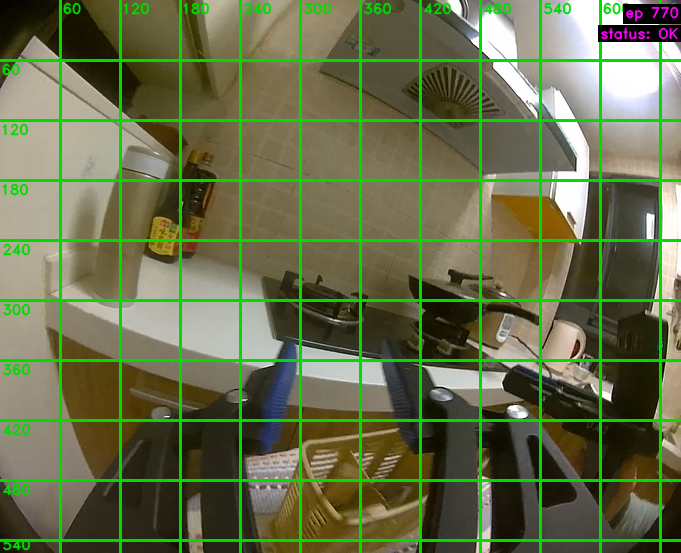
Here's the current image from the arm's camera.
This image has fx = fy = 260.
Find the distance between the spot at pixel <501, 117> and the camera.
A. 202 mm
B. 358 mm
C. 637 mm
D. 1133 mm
C. 637 mm

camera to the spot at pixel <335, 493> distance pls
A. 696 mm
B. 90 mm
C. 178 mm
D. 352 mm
C. 178 mm

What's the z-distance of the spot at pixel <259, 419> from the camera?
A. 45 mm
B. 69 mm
B. 69 mm

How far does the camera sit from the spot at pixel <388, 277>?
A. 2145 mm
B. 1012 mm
B. 1012 mm

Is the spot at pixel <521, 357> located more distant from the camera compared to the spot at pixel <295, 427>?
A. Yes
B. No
A. Yes

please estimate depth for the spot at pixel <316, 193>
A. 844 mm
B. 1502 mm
A. 844 mm

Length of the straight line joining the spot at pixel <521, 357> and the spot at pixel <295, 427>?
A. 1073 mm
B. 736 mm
A. 1073 mm

